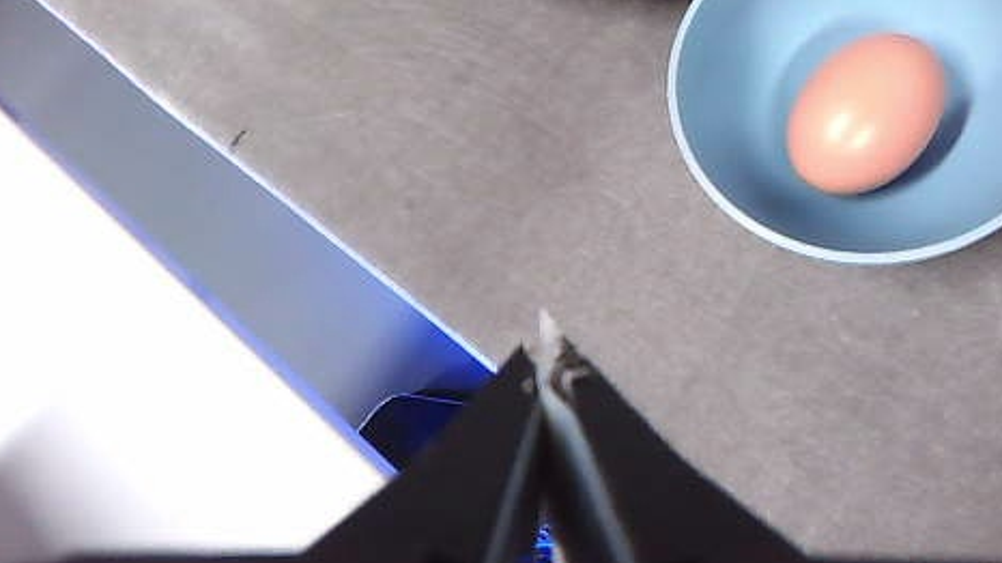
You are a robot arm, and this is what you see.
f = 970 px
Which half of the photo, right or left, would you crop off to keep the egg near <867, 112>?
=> left
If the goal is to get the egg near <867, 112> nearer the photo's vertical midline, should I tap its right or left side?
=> right
